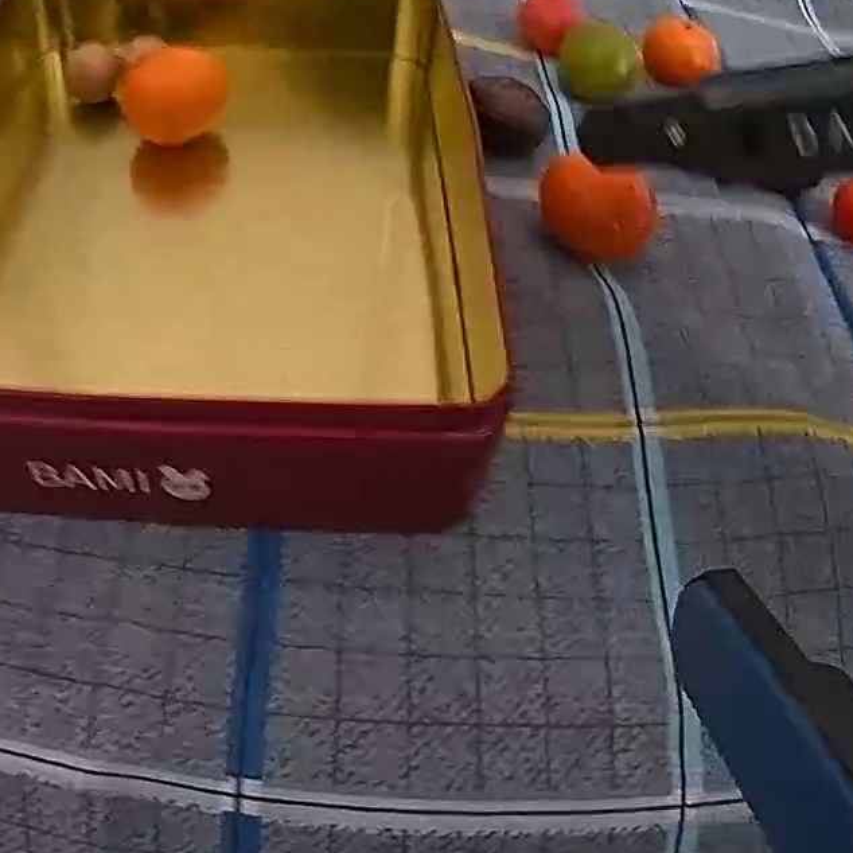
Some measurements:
(1) Estimate the tangerine at (x=172, y=94)'s real width, not how big it looks in the image. Give it in centimeters. Round it. Reply in plain English.
Solution: About 4 cm across.
(2) Estimate how far from the lens the tangerine at (x=172, y=94) is. Give it in centimeters. Round it. Reply in plain English.
Solution: It's about 29 cm away.
(3) What distance separates the green fruit at (x=599, y=58) from the camera? Give it in centimeters. Round it. Reply in plain English.
Solution: Looks like 33 cm.
